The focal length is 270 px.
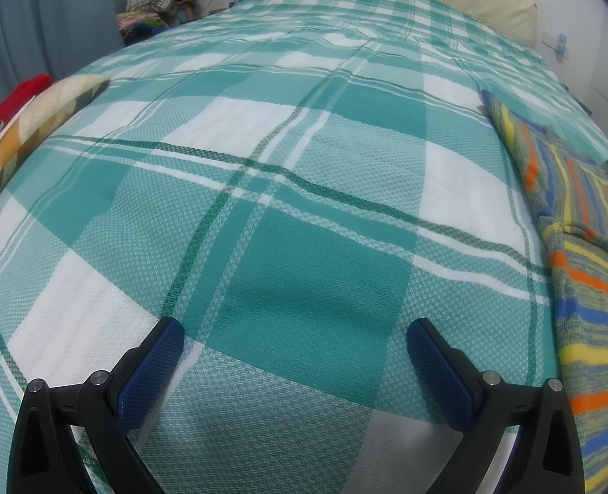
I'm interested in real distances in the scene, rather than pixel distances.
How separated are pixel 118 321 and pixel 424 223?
0.460ft

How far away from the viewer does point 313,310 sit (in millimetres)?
94

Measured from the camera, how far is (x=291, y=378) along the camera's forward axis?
0.082 metres

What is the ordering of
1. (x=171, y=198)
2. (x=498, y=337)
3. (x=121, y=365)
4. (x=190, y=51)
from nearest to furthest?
1. (x=121, y=365)
2. (x=498, y=337)
3. (x=171, y=198)
4. (x=190, y=51)

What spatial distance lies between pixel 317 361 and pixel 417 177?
107mm

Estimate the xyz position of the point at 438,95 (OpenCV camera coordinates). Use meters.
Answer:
(0.137, -0.151, 0.211)

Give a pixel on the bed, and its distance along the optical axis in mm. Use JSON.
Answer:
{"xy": [298, 165], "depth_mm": 135}

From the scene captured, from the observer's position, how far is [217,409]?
2.95 inches

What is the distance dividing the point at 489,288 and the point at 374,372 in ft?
0.215

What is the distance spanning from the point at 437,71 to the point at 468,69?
145 mm

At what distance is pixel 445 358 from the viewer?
7.1 centimetres

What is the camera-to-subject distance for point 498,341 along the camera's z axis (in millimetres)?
83

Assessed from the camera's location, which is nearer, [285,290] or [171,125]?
[285,290]

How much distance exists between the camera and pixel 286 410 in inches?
2.99

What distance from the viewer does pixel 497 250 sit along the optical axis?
109 mm

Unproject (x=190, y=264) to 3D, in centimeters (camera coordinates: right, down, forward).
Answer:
(-4.6, 0.7, 10.1)

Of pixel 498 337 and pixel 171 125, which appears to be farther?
pixel 171 125

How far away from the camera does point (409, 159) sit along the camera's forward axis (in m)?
0.142
